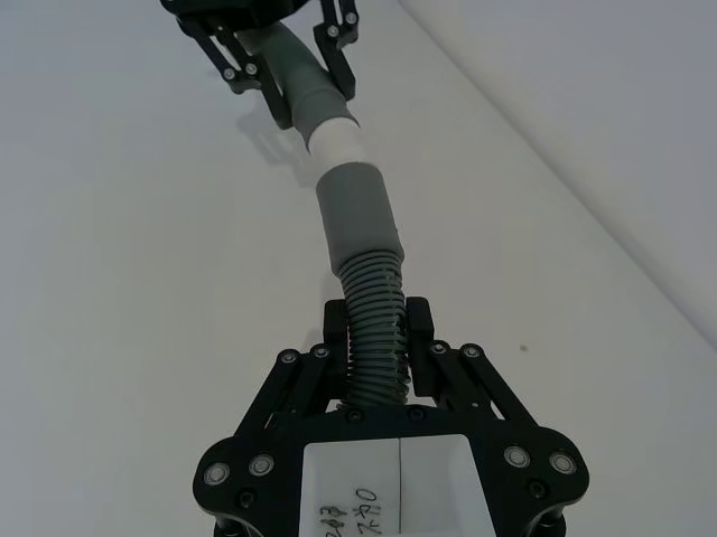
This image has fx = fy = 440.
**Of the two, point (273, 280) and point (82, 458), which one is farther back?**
I think point (273, 280).

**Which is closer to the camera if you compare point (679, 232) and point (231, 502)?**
Should be point (231, 502).

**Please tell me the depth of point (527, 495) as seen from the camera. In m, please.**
About 0.096m from the camera.

